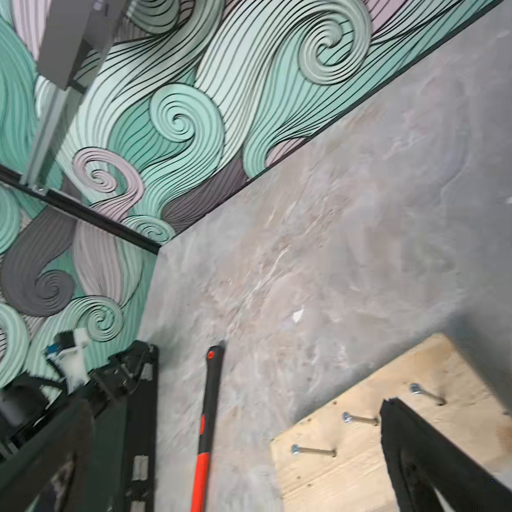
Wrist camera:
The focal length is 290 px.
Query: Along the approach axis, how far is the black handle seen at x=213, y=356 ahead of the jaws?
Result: 29 centimeters.
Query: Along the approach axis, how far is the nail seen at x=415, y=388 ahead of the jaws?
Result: 9 centimeters.
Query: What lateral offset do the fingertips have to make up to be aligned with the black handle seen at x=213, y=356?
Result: 3 centimeters left, more or less.
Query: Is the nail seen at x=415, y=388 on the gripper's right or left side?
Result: Right, no doubt.
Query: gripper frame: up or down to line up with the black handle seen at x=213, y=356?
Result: Move the gripper down.
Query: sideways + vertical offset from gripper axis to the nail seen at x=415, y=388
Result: Move the gripper 14 centimeters right and 10 centimeters down.
